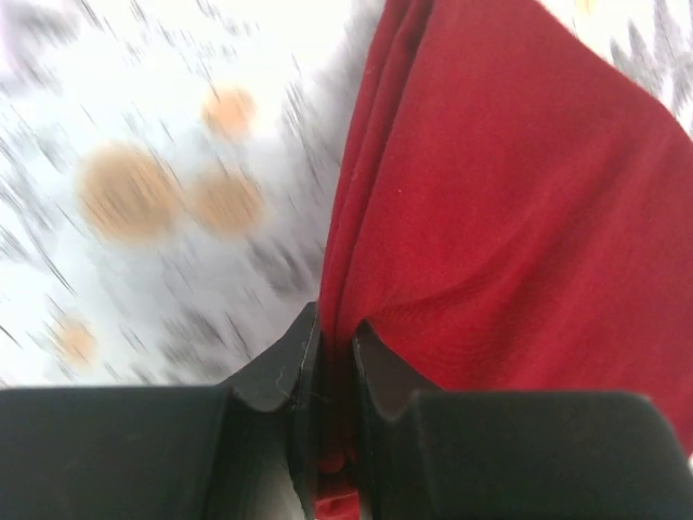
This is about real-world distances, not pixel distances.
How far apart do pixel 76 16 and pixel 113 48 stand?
0.017 metres

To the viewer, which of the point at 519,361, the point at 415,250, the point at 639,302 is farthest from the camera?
the point at 639,302

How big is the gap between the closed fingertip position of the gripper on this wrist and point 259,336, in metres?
0.056

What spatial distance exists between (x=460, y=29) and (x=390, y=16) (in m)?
0.029

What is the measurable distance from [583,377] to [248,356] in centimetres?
16.3

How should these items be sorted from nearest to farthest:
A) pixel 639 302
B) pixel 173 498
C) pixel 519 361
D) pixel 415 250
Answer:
pixel 173 498, pixel 415 250, pixel 519 361, pixel 639 302

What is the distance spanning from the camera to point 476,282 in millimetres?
180

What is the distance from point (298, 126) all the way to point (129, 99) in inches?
2.74

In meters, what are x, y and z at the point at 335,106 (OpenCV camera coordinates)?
(-0.001, -0.067, 0.182)

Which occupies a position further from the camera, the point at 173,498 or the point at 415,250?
the point at 415,250

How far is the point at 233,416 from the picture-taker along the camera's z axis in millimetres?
38

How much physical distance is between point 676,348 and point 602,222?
84 millimetres

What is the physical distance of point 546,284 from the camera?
192mm

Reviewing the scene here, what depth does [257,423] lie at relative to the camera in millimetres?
44

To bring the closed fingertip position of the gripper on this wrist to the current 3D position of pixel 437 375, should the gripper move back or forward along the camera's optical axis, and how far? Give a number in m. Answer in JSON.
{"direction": "forward", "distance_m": 0.031}

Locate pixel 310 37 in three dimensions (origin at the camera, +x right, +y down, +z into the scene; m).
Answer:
(-0.012, -0.095, 0.177)

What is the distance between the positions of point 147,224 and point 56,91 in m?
0.063

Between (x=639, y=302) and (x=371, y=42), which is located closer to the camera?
(x=371, y=42)

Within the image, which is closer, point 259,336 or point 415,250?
point 415,250

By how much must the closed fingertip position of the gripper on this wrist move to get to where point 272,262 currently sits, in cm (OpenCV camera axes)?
(-2.8, -1.9, 3.9)

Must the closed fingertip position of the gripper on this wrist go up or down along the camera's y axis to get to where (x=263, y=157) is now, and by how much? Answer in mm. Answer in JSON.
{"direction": "up", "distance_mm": 63}

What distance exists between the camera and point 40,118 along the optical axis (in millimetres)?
170

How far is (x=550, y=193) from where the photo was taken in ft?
0.613

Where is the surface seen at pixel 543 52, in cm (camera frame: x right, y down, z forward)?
(8.8, -9.1, 18.0)

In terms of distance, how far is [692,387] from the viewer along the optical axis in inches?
8.63

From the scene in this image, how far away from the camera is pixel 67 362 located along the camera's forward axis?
0.184 metres

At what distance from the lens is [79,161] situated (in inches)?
6.83
